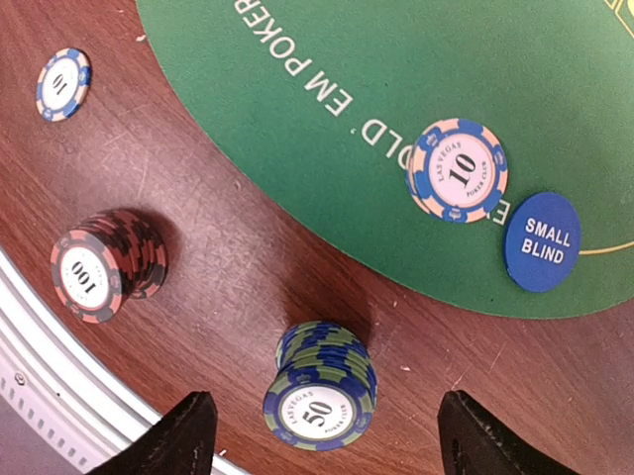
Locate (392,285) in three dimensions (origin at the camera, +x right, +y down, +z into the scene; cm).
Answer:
(3.1, 2.2, 14.6)

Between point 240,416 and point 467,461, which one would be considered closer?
point 467,461

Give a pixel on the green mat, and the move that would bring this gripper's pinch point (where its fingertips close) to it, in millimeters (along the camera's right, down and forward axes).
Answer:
(396,59), offset (30, -129, 35)

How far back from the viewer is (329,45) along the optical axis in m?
0.126

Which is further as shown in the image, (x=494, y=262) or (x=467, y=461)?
(x=494, y=262)

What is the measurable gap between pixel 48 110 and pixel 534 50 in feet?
0.818

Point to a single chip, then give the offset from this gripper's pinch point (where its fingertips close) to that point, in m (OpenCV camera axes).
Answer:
(62, 83), offset (-0.136, -0.133, 0.034)

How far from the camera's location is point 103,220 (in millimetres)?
119

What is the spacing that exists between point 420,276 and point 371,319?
0.029 m

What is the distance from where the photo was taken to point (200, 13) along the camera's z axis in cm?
12.2

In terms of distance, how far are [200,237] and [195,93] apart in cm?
6.4

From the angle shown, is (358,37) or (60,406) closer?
(358,37)

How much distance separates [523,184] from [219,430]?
0.204 metres

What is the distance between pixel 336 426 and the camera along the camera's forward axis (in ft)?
0.358

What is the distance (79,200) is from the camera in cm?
14.0

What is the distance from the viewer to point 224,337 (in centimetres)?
15.1

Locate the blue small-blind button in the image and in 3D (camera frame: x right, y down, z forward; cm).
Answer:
[542,240], at (10.4, 0.3, 13.6)

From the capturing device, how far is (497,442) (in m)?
0.061

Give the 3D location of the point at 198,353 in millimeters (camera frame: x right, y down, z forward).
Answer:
(-62, 59, 153)

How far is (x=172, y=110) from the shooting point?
13.3 centimetres
